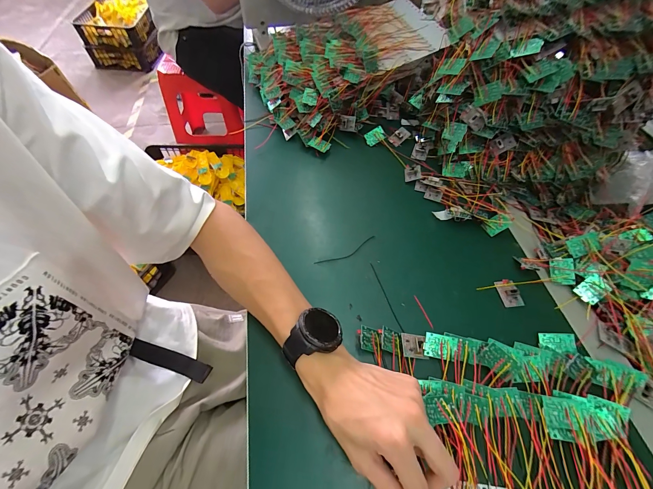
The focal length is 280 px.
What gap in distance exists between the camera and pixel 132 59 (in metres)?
2.078

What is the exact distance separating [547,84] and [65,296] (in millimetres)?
625

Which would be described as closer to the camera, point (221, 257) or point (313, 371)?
point (313, 371)

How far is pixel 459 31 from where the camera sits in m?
0.420

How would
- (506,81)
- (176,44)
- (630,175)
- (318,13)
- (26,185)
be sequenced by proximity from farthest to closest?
(176,44)
(318,13)
(630,175)
(506,81)
(26,185)

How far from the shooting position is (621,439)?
0.267 metres

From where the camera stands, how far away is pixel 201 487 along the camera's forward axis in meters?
0.347

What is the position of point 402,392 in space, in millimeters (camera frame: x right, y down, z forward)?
(67, 130, 246)

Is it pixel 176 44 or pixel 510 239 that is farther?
pixel 176 44

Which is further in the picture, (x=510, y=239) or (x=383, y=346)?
(x=510, y=239)

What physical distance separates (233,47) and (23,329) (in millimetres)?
1099

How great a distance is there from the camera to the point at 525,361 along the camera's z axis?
308 millimetres

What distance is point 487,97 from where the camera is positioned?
16.45 inches

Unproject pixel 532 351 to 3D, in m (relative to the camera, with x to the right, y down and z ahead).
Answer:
(0.231, 0.120, 0.314)

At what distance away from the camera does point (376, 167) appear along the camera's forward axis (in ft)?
1.656

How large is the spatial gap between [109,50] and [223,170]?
1.864 metres

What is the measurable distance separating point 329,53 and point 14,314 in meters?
0.580

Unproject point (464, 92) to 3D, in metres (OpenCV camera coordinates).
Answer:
(0.217, -0.239, 0.439)

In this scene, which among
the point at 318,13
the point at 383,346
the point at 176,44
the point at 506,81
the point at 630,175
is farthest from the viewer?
the point at 176,44

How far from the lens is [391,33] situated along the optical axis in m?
0.557

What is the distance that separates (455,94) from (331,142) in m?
0.214

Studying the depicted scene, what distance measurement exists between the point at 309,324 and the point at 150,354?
27.6cm

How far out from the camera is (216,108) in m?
1.620
